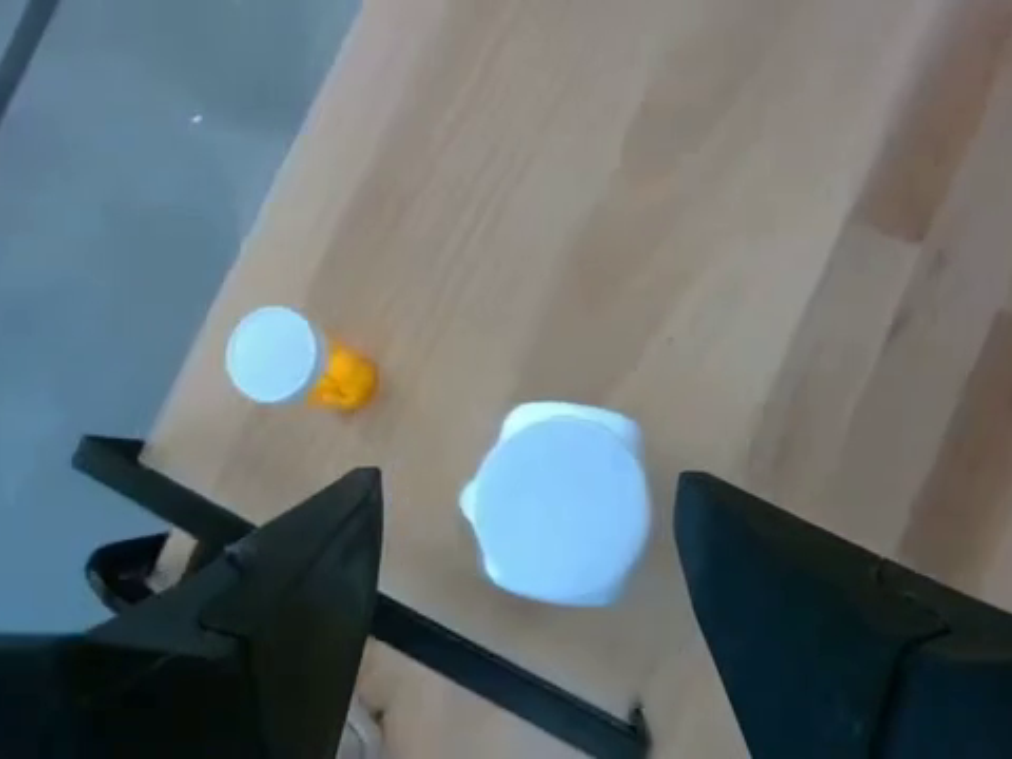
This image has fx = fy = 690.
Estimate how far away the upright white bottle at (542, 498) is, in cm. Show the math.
Actual size ~ 4.0 cm
Endpoints: (466, 483), (650, 520)
Apparent size = sqrt((650 - 466)**2 + (520 - 483)**2) = 188 px
Depth = focal length * actual size / apparent size = 690 * 4.0 / 188 = 14.7 cm
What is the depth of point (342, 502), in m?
0.091
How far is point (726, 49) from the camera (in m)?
0.241
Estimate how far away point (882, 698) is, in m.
0.061
